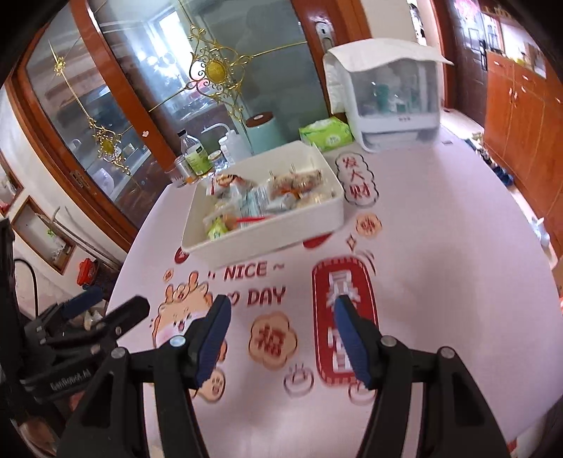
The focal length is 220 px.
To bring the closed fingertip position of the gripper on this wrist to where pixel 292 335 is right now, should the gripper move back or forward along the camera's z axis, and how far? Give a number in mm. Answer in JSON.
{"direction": "forward", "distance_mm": 176}

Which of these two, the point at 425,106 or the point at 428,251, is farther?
the point at 425,106

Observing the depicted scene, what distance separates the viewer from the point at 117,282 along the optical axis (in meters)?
0.541

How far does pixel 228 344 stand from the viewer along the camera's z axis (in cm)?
32.5

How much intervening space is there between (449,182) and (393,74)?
28.0cm

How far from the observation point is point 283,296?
13.81 inches

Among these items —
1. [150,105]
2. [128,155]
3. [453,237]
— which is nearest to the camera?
[453,237]

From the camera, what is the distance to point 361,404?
210mm

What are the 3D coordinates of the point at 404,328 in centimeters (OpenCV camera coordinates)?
(17.3, 12.2, 25.3)

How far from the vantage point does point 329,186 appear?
0.432m

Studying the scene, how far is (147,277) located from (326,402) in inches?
20.39

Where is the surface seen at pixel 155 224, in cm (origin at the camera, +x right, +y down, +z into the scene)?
(-43.8, -6.2, 65.1)

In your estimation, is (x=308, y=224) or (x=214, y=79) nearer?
(x=308, y=224)

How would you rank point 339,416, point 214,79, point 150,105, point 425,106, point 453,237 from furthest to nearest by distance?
1. point 150,105
2. point 214,79
3. point 425,106
4. point 453,237
5. point 339,416

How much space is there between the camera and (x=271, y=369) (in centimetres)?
28.1

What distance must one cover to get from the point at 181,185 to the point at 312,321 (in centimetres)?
70.6

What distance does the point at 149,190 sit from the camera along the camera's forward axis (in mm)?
1499

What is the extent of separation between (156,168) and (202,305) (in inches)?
66.99

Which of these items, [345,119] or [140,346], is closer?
[140,346]

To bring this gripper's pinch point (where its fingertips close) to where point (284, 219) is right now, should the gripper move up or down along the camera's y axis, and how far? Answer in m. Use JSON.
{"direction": "up", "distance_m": 0.074}

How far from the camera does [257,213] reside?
43.9 cm

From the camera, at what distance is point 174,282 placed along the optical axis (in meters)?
0.452

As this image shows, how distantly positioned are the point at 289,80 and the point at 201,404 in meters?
0.826

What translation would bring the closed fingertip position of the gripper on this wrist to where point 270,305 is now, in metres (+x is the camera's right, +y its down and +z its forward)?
(-0.021, 0.068, 0.218)

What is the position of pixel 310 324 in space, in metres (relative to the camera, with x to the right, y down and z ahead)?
(0.043, 0.123, 0.306)

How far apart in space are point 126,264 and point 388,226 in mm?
751

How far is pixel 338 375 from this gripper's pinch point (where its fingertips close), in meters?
0.202
